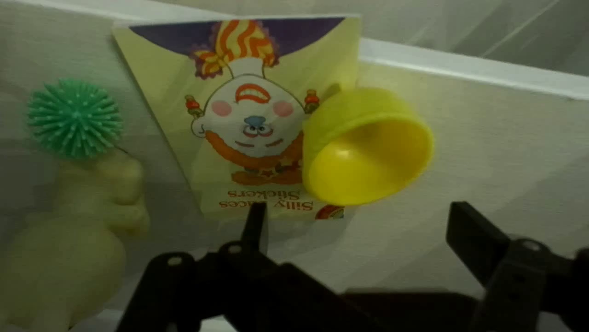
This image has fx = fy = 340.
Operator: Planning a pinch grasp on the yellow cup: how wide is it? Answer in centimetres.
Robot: 5.8
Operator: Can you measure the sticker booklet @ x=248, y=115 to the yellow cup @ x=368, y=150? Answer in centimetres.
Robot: 6.3
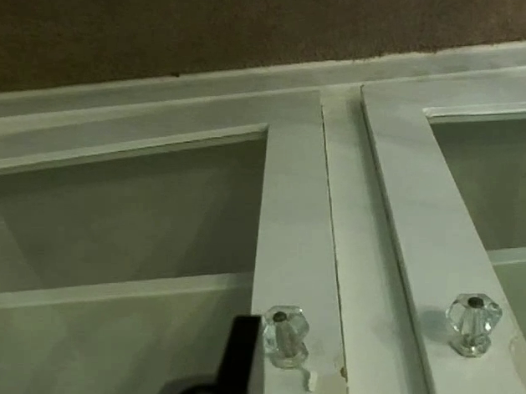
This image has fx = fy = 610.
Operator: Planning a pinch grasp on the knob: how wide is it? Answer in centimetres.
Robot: 2.7
